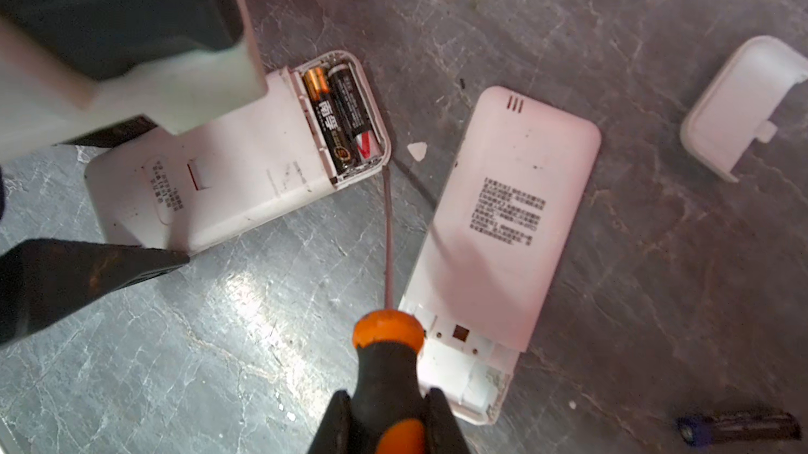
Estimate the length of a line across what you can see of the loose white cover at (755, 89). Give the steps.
Physical span ≈ 5.9 cm
Opposite edges: (702, 163), (788, 45)
Span in the image = sqrt((788 - 702)^2 + (163 - 45)^2) = 146 px
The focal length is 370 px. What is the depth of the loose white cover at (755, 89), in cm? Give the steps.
Depth = focal length * physical span / span in the image = 370 * 5.9 / 146 = 15.0 cm
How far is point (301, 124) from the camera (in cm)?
15.6
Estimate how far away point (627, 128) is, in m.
0.164
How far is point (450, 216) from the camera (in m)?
0.152
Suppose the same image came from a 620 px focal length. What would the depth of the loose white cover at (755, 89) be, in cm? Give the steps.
Depth = focal length * physical span / span in the image = 620 * 5.9 / 146 = 25.1 cm
